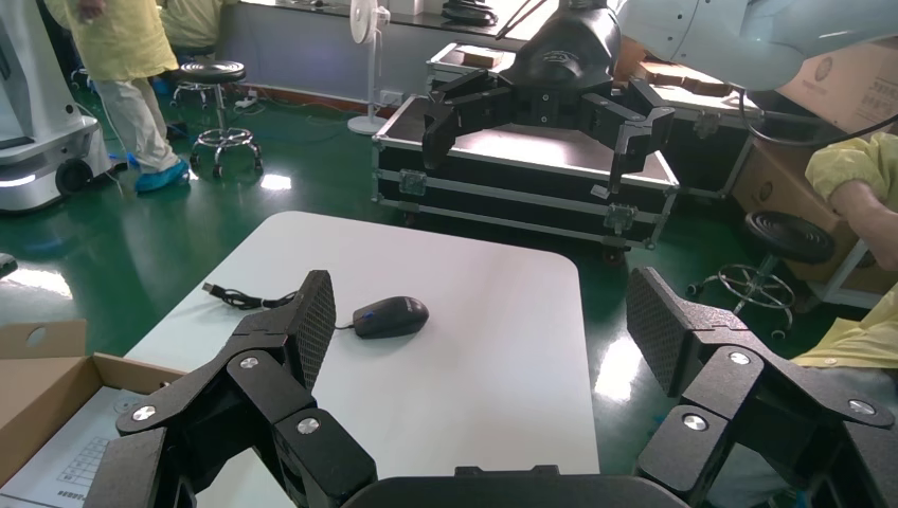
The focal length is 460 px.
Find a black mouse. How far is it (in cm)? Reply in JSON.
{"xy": [394, 316], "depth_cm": 65.8}
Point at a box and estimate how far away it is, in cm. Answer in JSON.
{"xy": [51, 378], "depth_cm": 47.9}
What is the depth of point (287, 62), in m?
3.58
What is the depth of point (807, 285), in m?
2.29
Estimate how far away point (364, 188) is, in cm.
257.9
